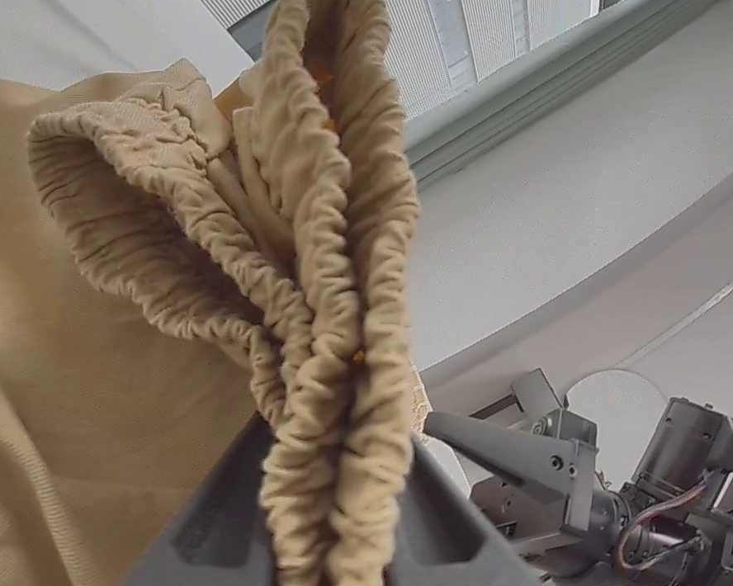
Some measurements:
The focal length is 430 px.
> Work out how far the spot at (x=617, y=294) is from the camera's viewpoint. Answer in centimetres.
roughly 223.5 centimetres
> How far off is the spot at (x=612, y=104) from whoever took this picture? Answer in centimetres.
roughly 185.5 centimetres
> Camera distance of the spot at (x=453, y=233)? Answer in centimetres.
roughly 197.5 centimetres
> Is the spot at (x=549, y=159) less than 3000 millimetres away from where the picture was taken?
yep
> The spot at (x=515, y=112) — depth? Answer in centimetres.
roughly 179.9 centimetres
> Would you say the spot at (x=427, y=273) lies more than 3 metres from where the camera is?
nope
